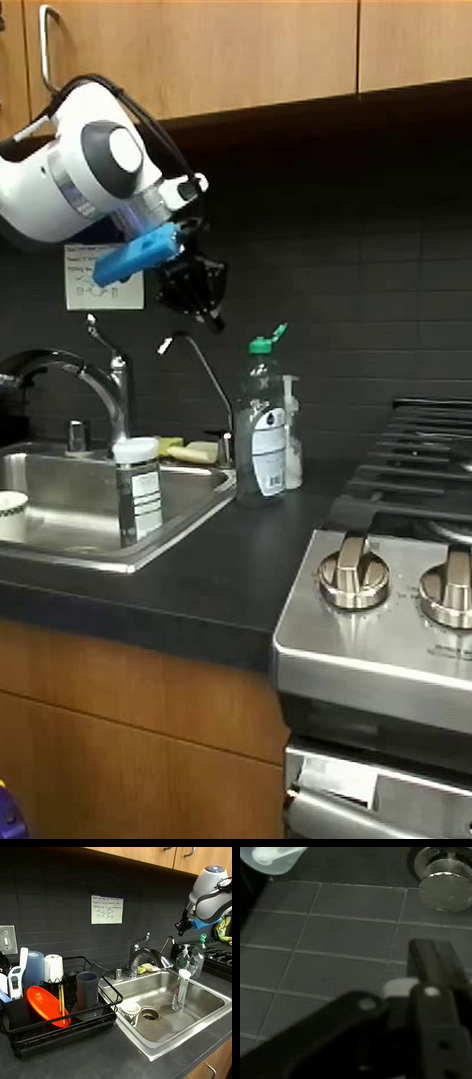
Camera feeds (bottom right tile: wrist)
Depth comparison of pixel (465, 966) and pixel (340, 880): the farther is pixel (340, 880).
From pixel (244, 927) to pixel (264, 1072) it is 0.407 m.
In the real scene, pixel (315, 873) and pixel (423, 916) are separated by 0.132 m, point to point.
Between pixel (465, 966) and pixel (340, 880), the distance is 0.169 m.
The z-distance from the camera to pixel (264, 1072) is 0.095 m.
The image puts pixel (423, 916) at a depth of 0.456 m.
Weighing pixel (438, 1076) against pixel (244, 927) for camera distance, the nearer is pixel (438, 1076).
